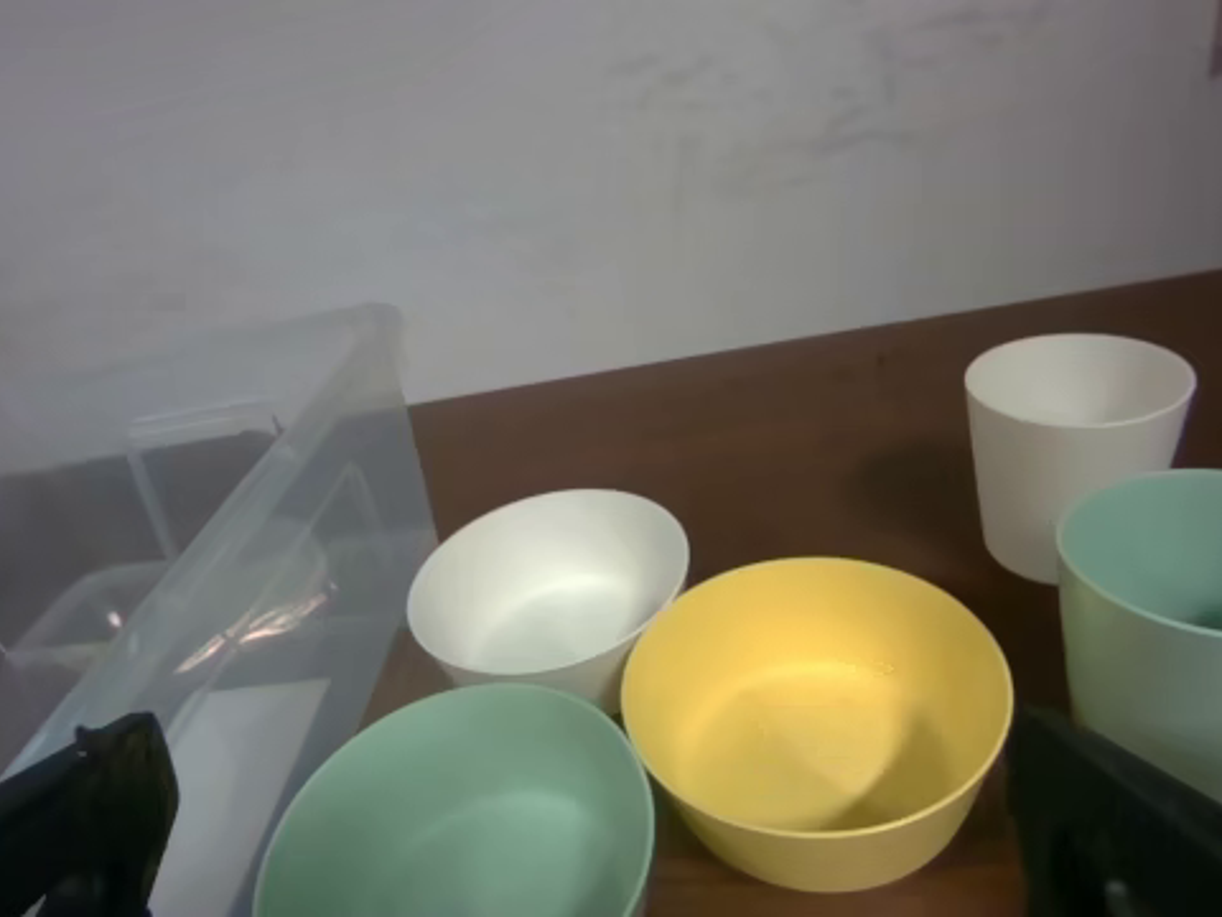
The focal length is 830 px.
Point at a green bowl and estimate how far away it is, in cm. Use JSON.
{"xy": [477, 813], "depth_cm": 29.7}
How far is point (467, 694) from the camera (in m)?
0.289
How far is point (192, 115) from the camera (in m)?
0.566
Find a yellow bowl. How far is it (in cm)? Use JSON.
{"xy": [815, 689], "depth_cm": 31.5}
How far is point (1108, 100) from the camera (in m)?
0.507
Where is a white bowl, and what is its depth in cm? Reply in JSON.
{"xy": [543, 587], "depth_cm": 40.3}
